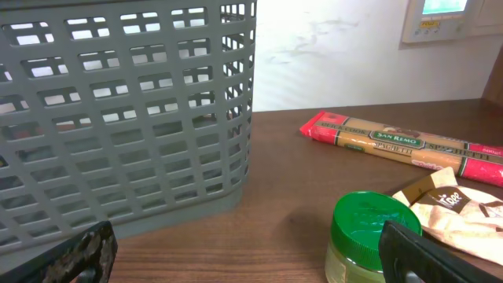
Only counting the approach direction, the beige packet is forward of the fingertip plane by 154 millimetres.
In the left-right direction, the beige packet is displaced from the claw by 234 millimetres to the right.
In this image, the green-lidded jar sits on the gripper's right.
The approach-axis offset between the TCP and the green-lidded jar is 102 millimetres.
